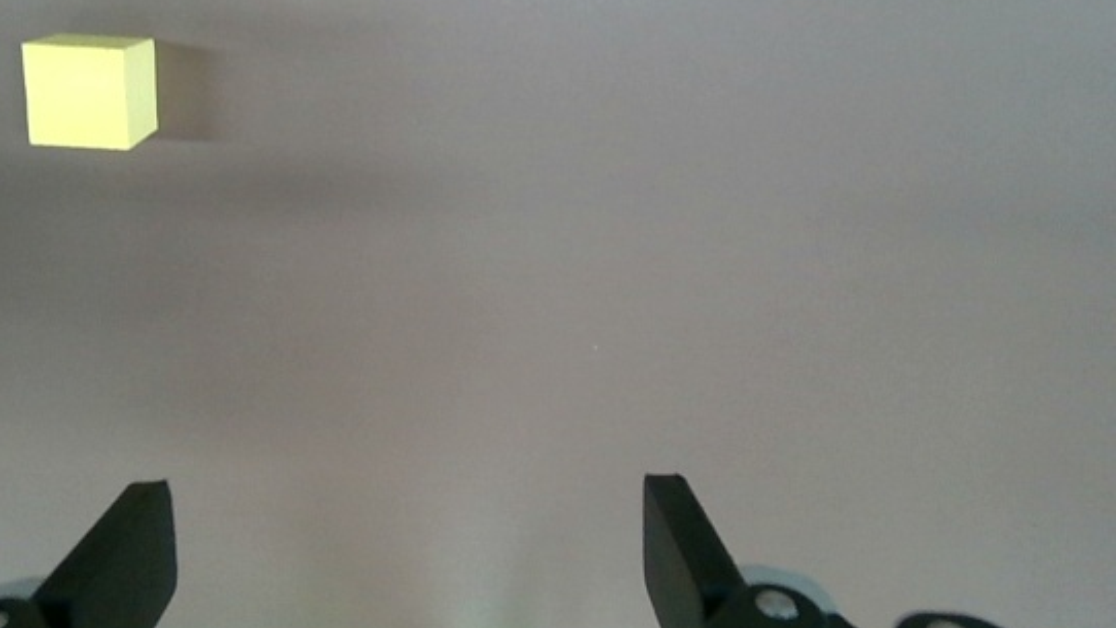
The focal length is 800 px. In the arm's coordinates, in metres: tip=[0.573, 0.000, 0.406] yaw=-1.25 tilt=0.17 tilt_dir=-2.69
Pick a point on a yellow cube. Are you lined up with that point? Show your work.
Yellow cube: pixel (89, 83)
Spot straight below the gripper: (425, 120)
Error right in the picture ≈ -0.202 m
Error up in the picture ≈ 0.040 m
Picture right, in the arm's axes = (cos(yaw), sin(yaw)) = (cos(-1.25), sin(-1.25)) = (0.315, -0.949)
Picture up, in the arm's axes = (-sin(yaw), cos(yaw)) = (0.949, 0.315)
Move = error right × picture right + error up × picture up = -0.202 × (0.315, -0.949) + 0.040 × (0.949, 0.315) = (-0.026, 0.204) m
New position = tip + move = (0.573, 0.000) + (-0.026, 0.204) = (0.547, 0.204) m
Distance to move = √((-0.026)² + 0.204²) = 0.206 m
Lined up (within 0.02 m)? 0.206 ≥ 0.02, so no
